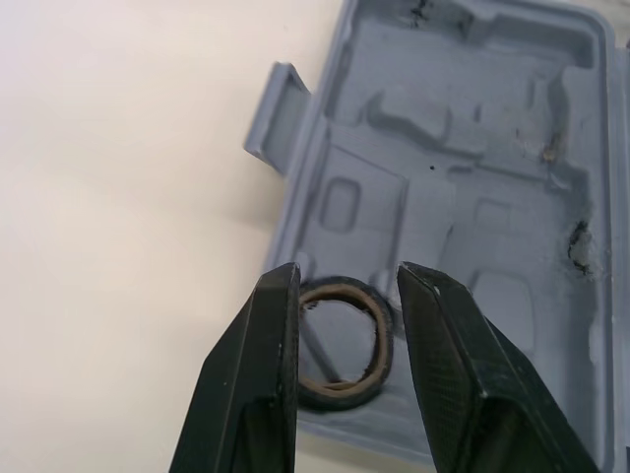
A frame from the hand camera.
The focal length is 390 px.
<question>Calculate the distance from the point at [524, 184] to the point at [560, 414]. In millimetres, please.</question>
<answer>123mm</answer>
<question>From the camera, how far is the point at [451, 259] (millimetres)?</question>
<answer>147mm</answer>
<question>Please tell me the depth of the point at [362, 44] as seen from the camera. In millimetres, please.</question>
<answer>181mm</answer>
